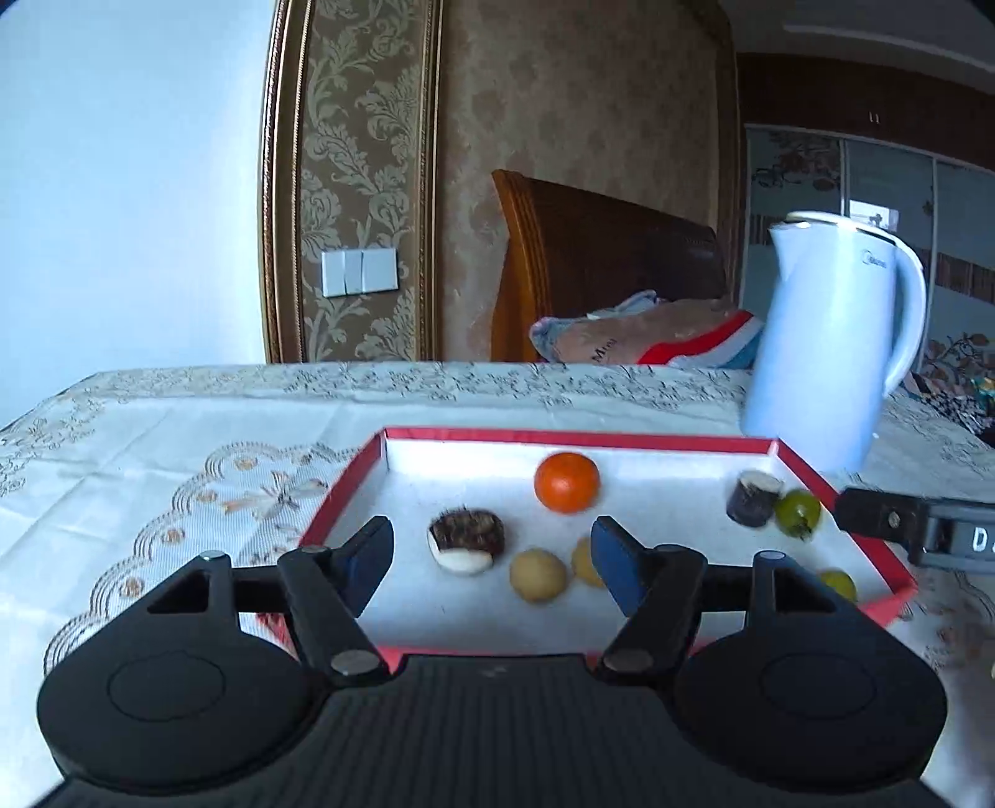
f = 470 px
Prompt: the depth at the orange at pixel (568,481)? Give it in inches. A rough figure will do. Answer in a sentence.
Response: The orange at pixel (568,481) lies at roughly 11 in from the camera.

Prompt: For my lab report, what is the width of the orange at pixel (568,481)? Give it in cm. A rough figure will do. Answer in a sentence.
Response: The estimated width of the orange at pixel (568,481) is 4 cm.

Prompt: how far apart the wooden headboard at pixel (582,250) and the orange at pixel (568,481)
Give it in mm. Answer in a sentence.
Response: The straight-line distance between the wooden headboard at pixel (582,250) and the orange at pixel (568,481) is 1205 mm.

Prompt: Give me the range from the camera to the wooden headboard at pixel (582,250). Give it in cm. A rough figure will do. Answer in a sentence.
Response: The camera sees the wooden headboard at pixel (582,250) at a depth of 134 cm.

